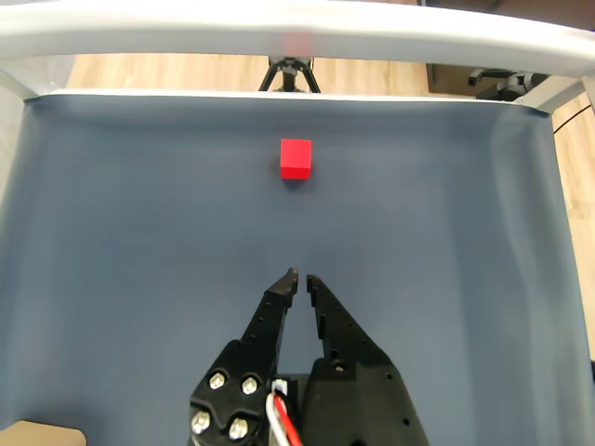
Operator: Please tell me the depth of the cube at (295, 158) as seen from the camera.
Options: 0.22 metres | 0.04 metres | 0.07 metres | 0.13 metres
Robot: 0.22 metres
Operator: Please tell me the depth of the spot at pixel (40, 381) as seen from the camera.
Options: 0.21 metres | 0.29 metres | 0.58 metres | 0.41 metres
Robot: 0.21 metres
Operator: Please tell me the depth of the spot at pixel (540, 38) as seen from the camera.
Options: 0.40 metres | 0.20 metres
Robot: 0.20 metres
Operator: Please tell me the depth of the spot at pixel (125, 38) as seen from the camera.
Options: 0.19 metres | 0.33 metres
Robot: 0.19 metres
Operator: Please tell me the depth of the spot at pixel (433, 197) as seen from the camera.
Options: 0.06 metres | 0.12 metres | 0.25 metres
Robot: 0.25 metres
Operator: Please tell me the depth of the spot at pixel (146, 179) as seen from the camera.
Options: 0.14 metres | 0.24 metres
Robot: 0.24 metres
